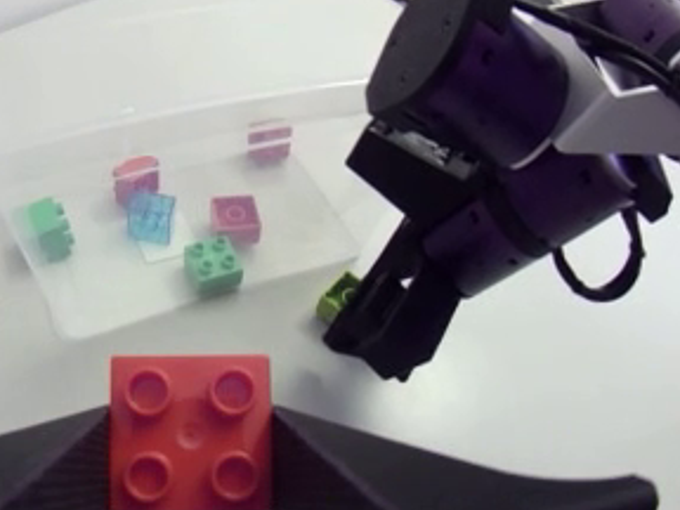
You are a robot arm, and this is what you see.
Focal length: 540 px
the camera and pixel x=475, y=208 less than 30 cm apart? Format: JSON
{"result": true}
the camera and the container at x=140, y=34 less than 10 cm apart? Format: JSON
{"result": false}
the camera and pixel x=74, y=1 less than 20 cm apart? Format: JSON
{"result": false}
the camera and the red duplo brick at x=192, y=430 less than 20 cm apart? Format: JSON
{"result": true}
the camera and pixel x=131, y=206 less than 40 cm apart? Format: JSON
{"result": true}
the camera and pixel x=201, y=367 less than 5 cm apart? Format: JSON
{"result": false}
